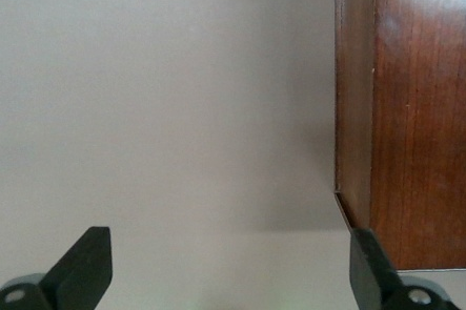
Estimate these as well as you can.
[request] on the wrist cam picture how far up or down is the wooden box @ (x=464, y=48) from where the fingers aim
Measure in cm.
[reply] 8.8 centimetres up
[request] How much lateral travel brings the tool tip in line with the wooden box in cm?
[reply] 22.2 centimetres right
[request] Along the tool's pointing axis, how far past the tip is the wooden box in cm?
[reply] 25.7 centimetres
